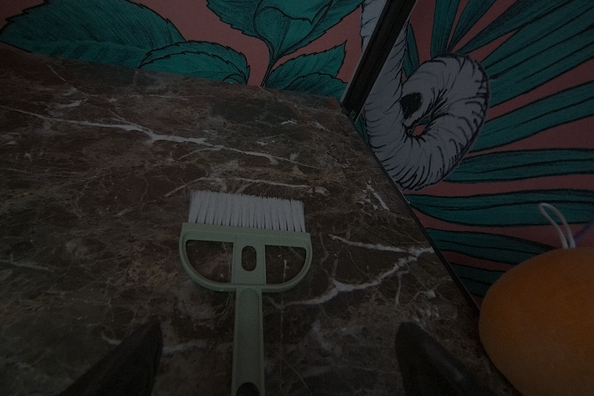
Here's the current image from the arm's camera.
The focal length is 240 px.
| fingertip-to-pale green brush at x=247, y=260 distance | 10 cm |
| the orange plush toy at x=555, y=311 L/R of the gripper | right |
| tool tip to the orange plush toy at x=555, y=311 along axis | 4 cm |
